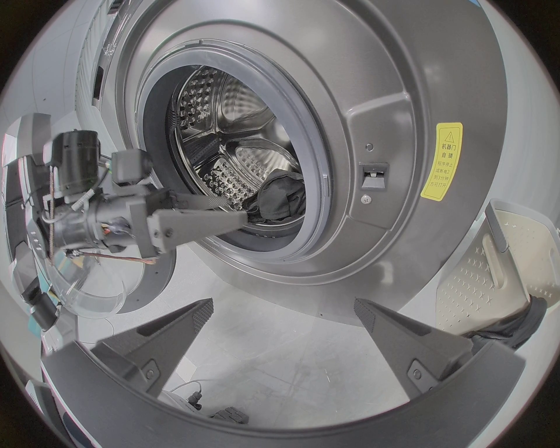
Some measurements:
Of the two, the surface at (218, 169) and the surface at (343, 107), the farther is the surface at (218, 169).
Of the surface at (253, 85) and the surface at (173, 182), the more distant from the viewpoint is the surface at (173, 182).
In the comparison between the surface at (341, 161) and the surface at (227, 105), the closer to the camera is the surface at (341, 161).
The estimated depth of the surface at (364, 148) from the camera is 8.8 centimeters.
Measured point to point, the surface at (364, 148) and the surface at (341, 161) are 1.9 centimeters apart.
As the crow flies, the surface at (227, 105) to the surface at (218, 169) is 21.7 centimeters.
